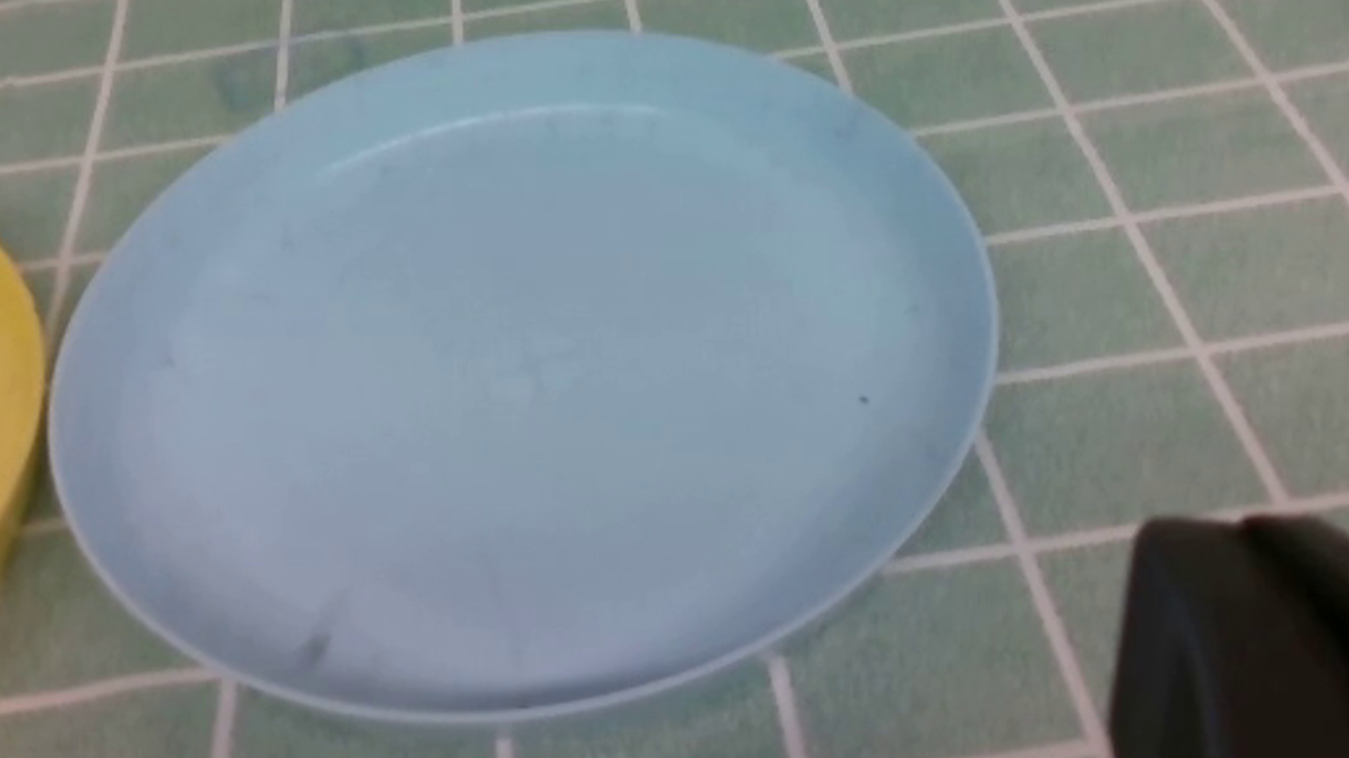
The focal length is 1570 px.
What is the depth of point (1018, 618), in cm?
28.3
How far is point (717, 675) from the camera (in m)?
0.269
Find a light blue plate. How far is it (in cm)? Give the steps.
Pixel: (547, 364)
Endpoints: (55, 472), (991, 285)
Size in pixels = sqrt((991 - 55)^2 + (472 - 285)^2) = 954 px
True size ≈ 19.0 cm
Distance = focal length * true size / size in pixels = 1570 * 19.0 / 954 = 31.3 cm
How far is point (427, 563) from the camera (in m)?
0.300
